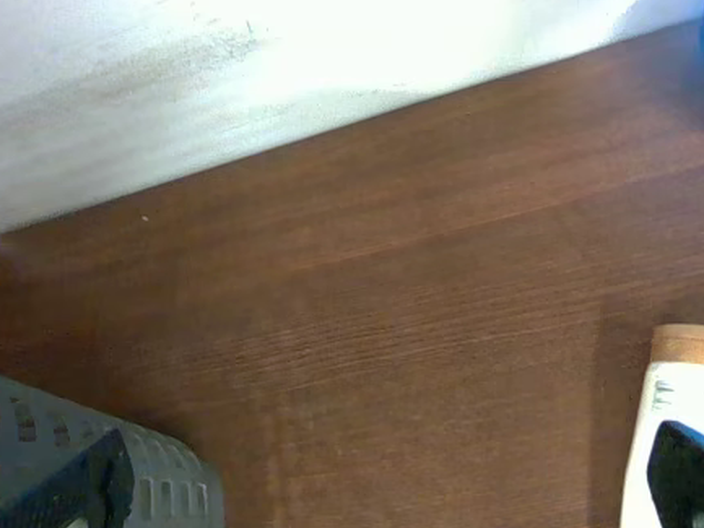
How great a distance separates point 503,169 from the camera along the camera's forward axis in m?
0.467

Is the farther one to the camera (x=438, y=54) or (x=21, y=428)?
(x=438, y=54)

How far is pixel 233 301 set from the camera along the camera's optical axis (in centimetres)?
50.8

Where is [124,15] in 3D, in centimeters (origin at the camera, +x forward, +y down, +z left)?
(41.7, -19.0, 17.3)

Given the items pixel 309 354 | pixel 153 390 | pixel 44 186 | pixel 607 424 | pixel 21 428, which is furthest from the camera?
pixel 44 186

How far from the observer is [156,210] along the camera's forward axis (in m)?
0.584

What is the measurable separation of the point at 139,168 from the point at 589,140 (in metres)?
0.452

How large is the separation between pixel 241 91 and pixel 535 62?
280 mm

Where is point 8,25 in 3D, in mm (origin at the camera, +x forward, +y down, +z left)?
(417, -180, 257)

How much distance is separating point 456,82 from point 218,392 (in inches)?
14.38

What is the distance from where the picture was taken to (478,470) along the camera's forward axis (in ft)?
1.245

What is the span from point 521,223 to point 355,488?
254 mm

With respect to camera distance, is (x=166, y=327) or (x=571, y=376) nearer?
(x=571, y=376)

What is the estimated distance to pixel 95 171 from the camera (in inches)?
22.68

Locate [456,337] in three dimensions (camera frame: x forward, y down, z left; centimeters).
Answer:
(42.3, 5.9, -8.5)

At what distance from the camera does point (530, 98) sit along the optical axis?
48.5 cm

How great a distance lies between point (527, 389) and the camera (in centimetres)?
38.9

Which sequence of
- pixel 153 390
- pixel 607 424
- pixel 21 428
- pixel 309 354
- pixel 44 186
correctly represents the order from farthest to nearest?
pixel 44 186 → pixel 153 390 → pixel 309 354 → pixel 607 424 → pixel 21 428

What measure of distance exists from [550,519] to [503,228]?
228 millimetres

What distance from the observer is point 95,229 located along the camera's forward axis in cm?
60.2

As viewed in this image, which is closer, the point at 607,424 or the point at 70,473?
the point at 70,473

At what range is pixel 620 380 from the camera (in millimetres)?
370

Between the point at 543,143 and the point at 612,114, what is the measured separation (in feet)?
0.212
